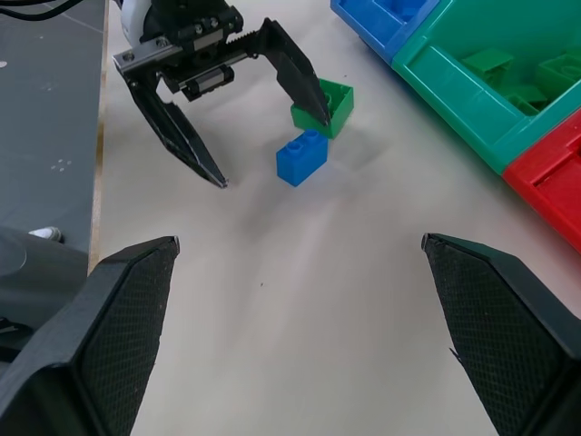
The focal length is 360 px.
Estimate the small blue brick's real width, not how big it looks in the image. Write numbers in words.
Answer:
Four centimetres.
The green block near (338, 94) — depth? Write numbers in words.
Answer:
Twenty-five centimetres.
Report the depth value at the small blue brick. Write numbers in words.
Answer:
Twenty-two centimetres.
